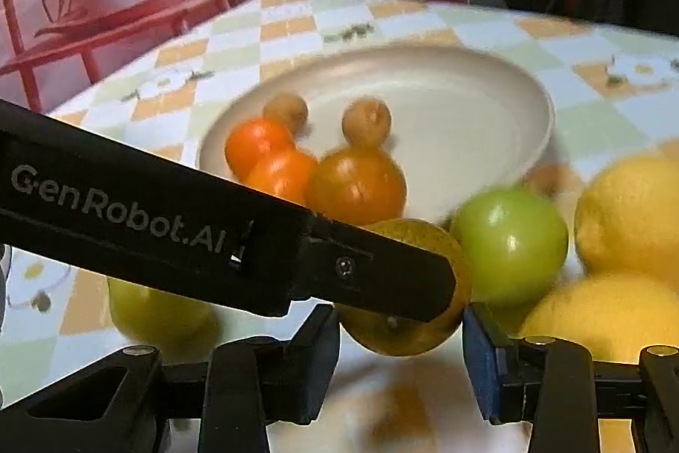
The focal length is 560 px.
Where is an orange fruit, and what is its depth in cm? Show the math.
Pixel: (260, 135)
Opposite edges: (227, 161), (282, 124)
Apparent span = √((282 − 227)² + (161 − 124)²) = 66 px
Real span ≈ 3.6 cm
Depth = focal length × real span / apparent span = 560 × 3.6 / 66 = 30.5 cm
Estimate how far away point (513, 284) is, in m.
0.199
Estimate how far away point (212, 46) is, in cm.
51.9
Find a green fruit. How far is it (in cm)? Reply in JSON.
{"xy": [148, 314], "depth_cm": 20.0}
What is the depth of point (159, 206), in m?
0.085
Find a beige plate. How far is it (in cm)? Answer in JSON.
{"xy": [472, 122], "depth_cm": 32.4}
